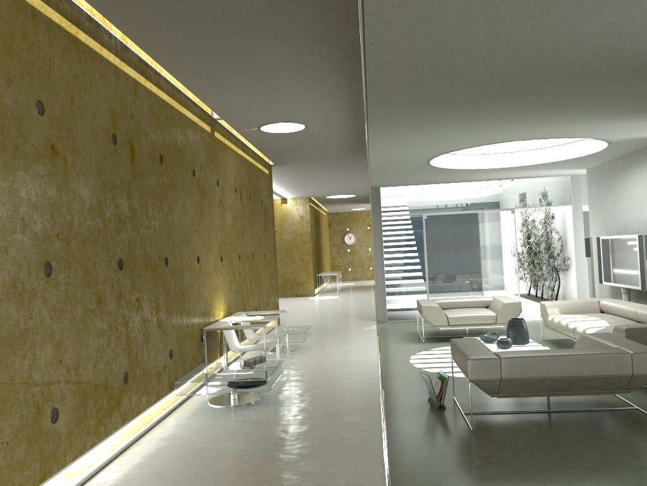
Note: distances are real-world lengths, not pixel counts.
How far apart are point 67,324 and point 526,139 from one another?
553cm

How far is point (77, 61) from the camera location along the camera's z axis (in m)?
3.96

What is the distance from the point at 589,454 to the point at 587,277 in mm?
6474

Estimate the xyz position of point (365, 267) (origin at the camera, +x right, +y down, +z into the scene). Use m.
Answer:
(1.98, 1.17, 26.34)

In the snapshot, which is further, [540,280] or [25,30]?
[540,280]

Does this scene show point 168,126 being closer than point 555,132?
Yes

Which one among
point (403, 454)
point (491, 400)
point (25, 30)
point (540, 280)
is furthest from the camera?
point (540, 280)

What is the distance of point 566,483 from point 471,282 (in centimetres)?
787

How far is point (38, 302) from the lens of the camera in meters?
3.34

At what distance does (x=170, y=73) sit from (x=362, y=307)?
9659mm

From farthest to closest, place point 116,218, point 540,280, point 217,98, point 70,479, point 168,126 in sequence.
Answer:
point 540,280 → point 217,98 → point 168,126 → point 116,218 → point 70,479

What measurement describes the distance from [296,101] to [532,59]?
348 cm

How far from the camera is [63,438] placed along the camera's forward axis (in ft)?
11.6

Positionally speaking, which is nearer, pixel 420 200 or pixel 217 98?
pixel 217 98

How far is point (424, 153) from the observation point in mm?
7475

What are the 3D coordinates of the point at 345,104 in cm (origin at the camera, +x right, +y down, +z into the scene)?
(27, -174, 704)

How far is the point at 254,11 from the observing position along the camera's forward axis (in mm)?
4227

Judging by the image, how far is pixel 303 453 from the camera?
4109mm

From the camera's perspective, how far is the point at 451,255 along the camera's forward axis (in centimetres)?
1110

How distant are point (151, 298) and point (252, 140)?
4461 millimetres

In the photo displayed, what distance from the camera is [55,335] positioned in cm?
350

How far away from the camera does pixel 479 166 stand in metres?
9.25

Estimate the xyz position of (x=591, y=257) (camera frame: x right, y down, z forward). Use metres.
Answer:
(4.57, 0.25, 9.55)
